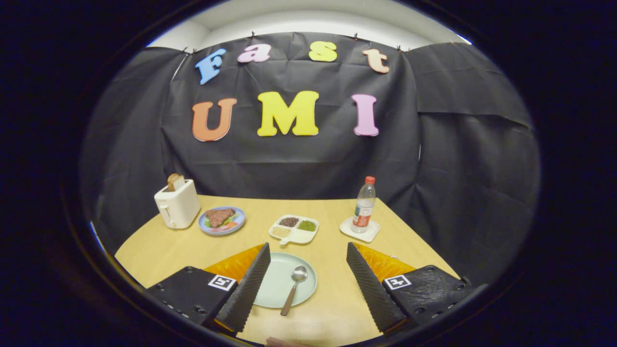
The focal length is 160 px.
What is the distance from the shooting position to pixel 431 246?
74.8 cm

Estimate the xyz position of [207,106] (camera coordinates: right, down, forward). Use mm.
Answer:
(-656, -506, 703)

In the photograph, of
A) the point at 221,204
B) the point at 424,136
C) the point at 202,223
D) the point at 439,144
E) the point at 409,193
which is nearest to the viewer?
the point at 202,223

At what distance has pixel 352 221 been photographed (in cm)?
56.5

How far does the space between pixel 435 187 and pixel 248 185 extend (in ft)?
3.962

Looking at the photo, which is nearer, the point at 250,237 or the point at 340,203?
the point at 250,237

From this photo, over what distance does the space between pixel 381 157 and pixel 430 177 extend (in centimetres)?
40.2

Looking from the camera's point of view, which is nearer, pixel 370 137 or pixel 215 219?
pixel 215 219

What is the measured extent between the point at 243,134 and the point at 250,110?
17.0 centimetres

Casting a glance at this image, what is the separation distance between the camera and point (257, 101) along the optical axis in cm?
76.6

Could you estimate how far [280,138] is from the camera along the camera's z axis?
2.791 feet

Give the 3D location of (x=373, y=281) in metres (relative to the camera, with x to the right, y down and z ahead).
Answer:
(0.038, 0.074, 0.070)

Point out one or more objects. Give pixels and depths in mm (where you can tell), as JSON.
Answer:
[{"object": "wooden table", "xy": [337, 308]}, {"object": "spoon", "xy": [294, 288], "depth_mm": 256}, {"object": "pale green plate", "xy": [274, 284], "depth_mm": 264}]

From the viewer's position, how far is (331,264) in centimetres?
35.4

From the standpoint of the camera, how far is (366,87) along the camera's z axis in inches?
32.15

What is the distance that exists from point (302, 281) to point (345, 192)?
2.500ft

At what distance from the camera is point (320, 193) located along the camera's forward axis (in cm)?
95.9

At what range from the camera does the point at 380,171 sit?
963 mm
